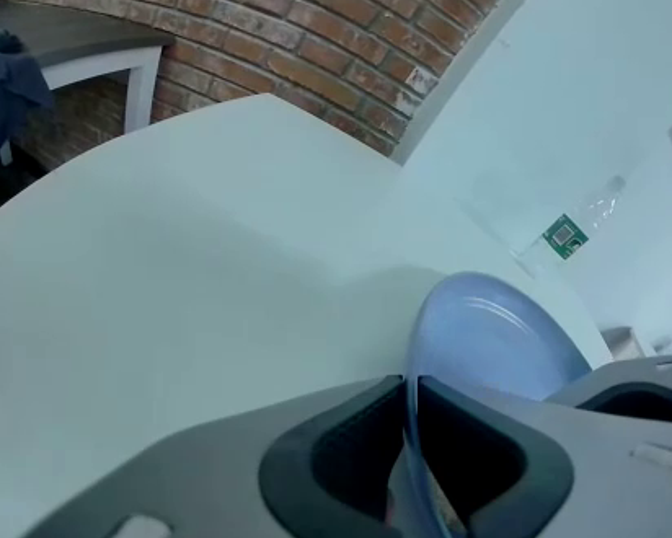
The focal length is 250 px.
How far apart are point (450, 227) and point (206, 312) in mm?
315

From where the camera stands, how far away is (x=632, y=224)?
31.5 centimetres

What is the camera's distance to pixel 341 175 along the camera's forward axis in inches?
11.13

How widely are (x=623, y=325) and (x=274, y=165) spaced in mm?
1211

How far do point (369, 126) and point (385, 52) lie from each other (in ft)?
0.561

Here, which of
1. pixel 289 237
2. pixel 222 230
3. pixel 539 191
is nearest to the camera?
pixel 222 230

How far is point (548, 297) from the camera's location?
327 mm

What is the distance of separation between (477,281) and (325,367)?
145 mm

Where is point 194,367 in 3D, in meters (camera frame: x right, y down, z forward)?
(-0.064, 0.042, 0.104)

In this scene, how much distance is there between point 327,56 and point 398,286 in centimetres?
54.9

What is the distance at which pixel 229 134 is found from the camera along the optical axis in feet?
0.775

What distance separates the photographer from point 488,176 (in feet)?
1.206

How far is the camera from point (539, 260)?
32.3 cm

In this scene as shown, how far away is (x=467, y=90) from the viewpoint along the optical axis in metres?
0.291

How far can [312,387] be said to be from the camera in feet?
0.389

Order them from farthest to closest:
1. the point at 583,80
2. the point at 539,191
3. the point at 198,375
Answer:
1. the point at 539,191
2. the point at 583,80
3. the point at 198,375

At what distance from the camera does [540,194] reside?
1.162ft

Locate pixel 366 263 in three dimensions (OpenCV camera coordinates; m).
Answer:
(0.024, -0.005, 0.199)

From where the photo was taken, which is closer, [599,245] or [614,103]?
[614,103]

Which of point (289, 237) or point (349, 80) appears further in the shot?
point (349, 80)

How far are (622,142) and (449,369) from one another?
0.556 metres

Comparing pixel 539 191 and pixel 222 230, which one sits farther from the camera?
pixel 539 191

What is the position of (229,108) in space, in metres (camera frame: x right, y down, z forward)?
(-0.140, -0.191, 0.274)
